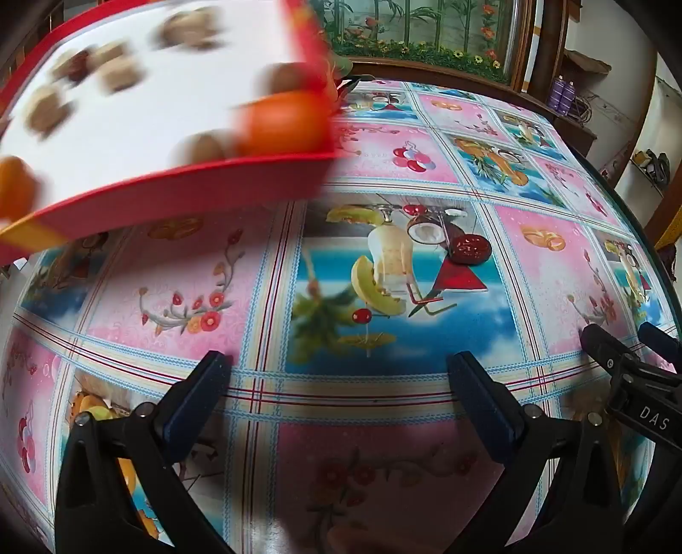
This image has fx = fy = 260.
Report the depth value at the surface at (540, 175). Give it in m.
0.229 m.

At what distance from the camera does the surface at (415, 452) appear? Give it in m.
0.088 m.

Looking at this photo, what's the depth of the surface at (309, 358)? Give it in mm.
113 mm.

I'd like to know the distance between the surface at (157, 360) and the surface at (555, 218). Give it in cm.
32.2 cm.

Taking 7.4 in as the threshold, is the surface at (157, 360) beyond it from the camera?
No.

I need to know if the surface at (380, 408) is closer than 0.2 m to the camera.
Yes.

